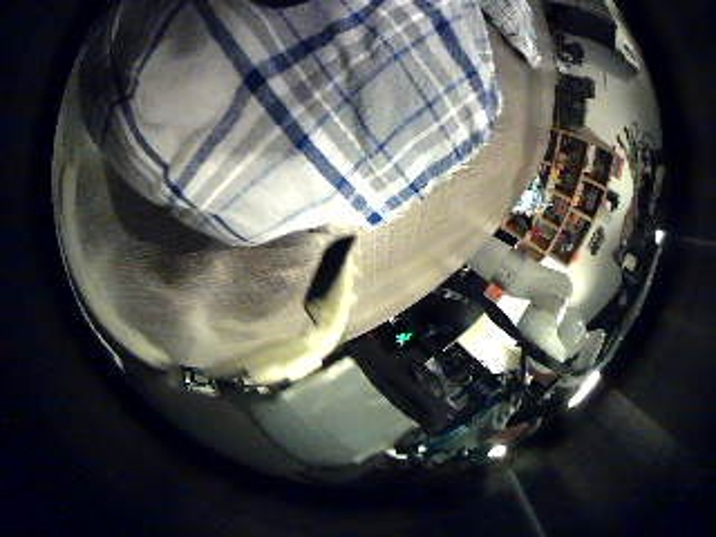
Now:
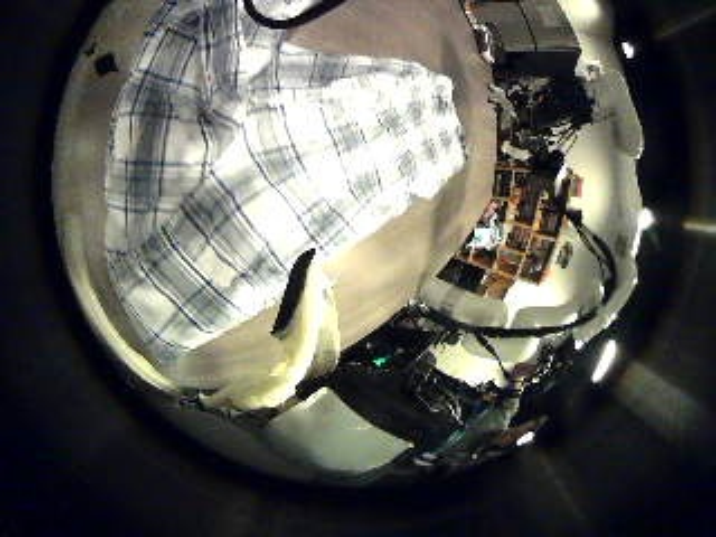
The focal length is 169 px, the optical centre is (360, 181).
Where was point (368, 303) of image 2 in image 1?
[408, 263]
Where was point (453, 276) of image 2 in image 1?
hidden
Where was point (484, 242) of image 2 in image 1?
[524, 207]
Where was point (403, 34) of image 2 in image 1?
out of view
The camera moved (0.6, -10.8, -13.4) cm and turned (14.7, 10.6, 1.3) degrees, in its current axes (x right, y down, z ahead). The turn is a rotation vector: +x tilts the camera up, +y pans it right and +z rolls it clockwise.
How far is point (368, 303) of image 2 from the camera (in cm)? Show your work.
In image 1: (408, 263)
Lens distortion: too large to triangulate
Depth by eye: about 23.8 cm
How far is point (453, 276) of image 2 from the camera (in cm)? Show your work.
In image 1: hidden, so can't triangulate
Depth by eye: about 187.8 cm
